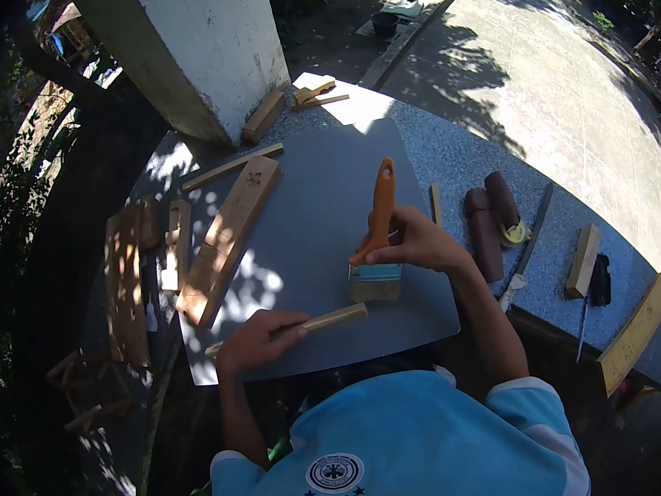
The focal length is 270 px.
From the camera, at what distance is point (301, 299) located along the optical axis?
1.526 ft

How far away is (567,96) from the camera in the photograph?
153.1cm

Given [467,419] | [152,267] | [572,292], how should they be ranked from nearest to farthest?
1. [467,419]
2. [572,292]
3. [152,267]

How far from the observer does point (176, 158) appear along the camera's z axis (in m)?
0.530

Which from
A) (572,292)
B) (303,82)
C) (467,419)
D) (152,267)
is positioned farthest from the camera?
(303,82)

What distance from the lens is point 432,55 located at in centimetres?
166.7

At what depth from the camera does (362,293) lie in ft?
1.160

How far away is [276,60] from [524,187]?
1.860ft

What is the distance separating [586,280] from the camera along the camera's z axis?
0.344 m

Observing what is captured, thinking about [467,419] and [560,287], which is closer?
[467,419]

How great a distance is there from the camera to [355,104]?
0.507m

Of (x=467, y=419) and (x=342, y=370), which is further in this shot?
(x=342, y=370)

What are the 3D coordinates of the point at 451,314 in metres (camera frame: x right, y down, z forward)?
(0.182, 0.101, 0.378)

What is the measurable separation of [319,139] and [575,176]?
207.7 cm

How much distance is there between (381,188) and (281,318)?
0.627 ft

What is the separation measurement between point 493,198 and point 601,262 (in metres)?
0.329

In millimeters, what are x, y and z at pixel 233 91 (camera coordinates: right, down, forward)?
(-178, -273, 402)

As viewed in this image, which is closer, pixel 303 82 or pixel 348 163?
pixel 348 163

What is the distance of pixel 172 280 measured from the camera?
404 millimetres

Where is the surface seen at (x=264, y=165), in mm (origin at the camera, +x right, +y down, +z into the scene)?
(-111, -137, 432)

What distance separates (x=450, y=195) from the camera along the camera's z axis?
44.6 centimetres

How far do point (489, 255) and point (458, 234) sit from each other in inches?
2.77

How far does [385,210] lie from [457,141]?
0.313 m
